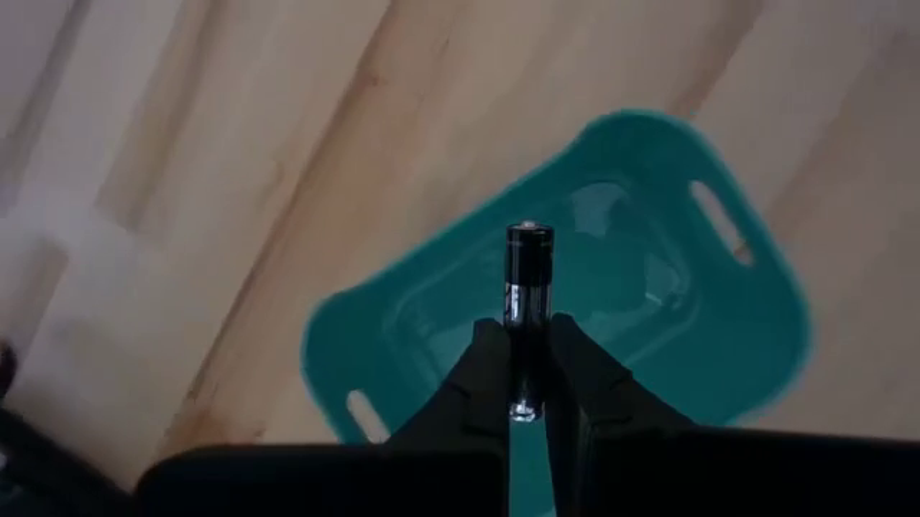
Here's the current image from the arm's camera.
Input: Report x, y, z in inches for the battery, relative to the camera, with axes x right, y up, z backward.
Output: (0.5, 0.2, -3.7)
